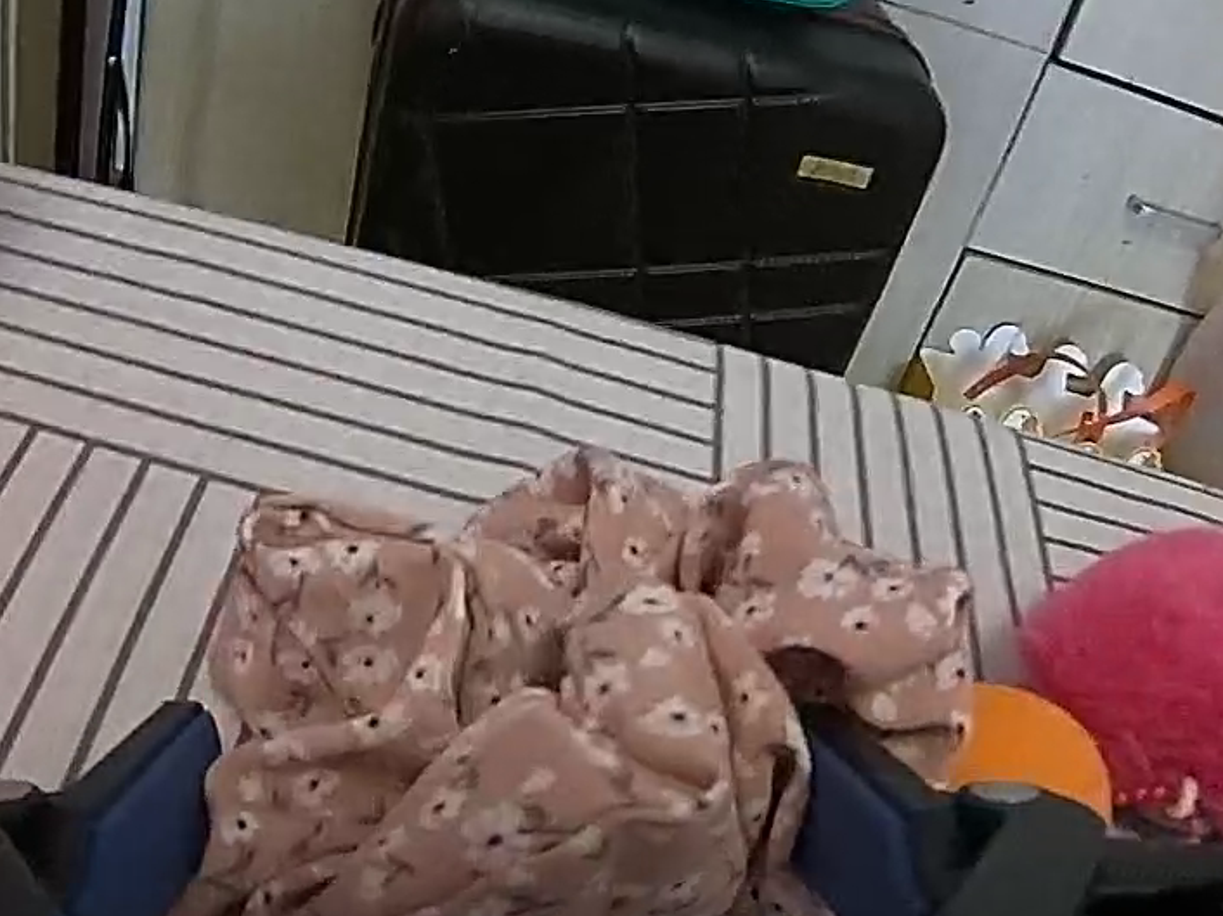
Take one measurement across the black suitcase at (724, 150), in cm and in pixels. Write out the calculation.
Physical span ≈ 35.3 cm
Edge pixels: (375, 58), (919, 202)
Span in the image = √((919 - 375)² + (202 - 58)²) = 563 px
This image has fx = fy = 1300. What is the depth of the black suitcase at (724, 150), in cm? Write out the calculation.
Depth = focal length × physical span / span in the image = 1300 × 35.3 / 563 = 81.5 cm
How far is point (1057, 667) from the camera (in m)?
0.19
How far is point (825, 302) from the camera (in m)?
0.83
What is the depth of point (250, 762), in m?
0.13
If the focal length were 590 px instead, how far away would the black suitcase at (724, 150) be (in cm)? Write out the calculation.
Depth = focal length × physical span / span in the image = 590 × 35.3 / 563 = 37.0 cm
